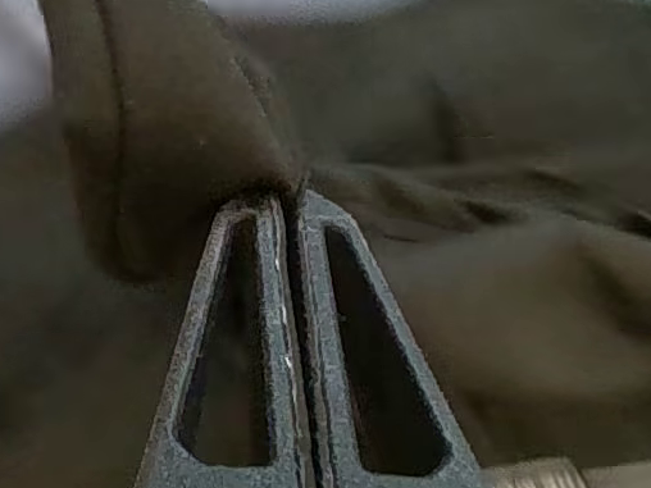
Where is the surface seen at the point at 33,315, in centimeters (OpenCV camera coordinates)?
(-11.0, 2.7, 30.3)

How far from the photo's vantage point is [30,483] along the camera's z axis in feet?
0.961

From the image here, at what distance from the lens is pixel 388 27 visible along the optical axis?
1.345ft

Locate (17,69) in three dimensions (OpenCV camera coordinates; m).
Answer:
(-0.131, -0.074, 0.339)

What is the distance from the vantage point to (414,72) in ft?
1.315

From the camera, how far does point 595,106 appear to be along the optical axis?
16.70 inches

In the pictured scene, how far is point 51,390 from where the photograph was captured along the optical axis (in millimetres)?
299

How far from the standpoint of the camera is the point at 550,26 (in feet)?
1.439

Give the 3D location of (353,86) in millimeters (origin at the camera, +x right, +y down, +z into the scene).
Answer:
(11, -72, 389)

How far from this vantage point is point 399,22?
1.356ft

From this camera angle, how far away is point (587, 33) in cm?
44.3

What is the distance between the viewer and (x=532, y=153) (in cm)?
39.9
